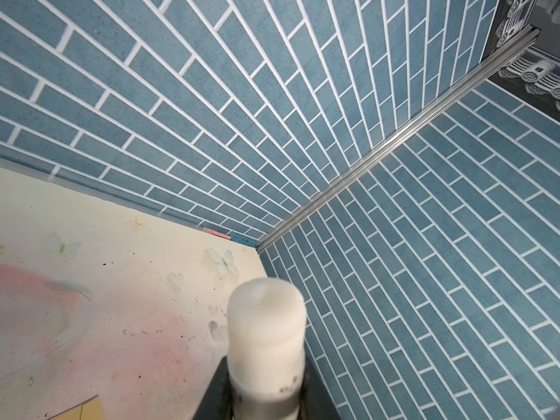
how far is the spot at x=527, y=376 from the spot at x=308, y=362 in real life ~72.4 cm
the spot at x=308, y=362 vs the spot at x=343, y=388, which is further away The spot at x=343, y=388
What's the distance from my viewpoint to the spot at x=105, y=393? ~26.1 cm
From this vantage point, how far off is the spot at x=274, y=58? ~43.5 cm
